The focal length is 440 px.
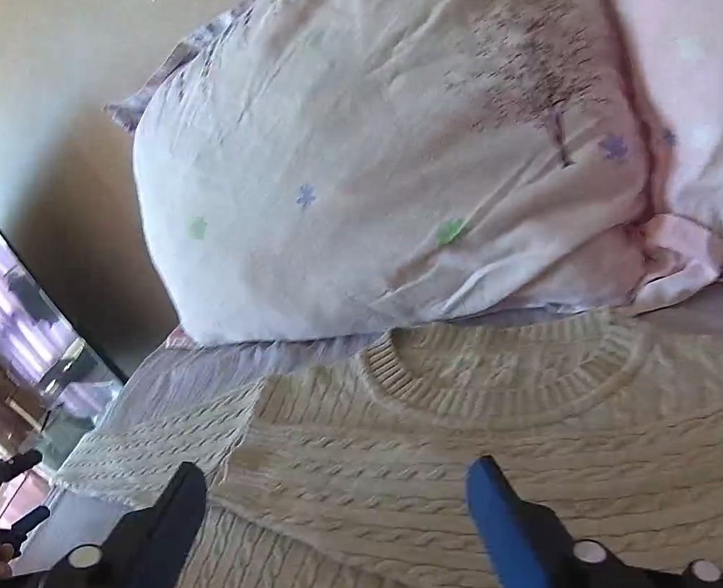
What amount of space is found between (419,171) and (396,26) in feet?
0.349

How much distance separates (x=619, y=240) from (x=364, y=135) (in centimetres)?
19.2

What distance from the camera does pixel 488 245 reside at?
0.295m

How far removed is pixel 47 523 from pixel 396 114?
1.966 ft

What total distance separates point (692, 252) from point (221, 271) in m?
0.399

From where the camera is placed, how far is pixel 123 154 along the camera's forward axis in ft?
2.120

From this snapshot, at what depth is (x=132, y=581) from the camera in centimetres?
5.9

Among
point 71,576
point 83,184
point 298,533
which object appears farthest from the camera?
point 83,184

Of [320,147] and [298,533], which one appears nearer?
[298,533]

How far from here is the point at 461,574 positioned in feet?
0.586

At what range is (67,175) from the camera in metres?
0.737

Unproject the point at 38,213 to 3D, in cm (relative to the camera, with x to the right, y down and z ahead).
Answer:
(-79.5, -23.0, 87.3)

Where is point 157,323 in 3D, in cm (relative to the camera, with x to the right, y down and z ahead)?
(-48.3, 6.1, 96.8)

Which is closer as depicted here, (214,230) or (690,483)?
(690,483)

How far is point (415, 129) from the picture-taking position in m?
0.287

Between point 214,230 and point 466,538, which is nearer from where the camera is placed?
point 466,538

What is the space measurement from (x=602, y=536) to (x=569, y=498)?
0.028 m

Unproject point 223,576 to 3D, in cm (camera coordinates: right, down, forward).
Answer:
(-9.0, 18.3, 23.6)

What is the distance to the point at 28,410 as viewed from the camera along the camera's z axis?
1899 mm

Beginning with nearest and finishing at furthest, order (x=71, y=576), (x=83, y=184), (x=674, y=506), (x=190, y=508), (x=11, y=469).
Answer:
(x=71, y=576), (x=190, y=508), (x=674, y=506), (x=11, y=469), (x=83, y=184)

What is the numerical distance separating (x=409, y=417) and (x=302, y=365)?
14.7cm

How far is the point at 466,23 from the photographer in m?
0.248

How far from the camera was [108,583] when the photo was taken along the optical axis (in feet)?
0.185
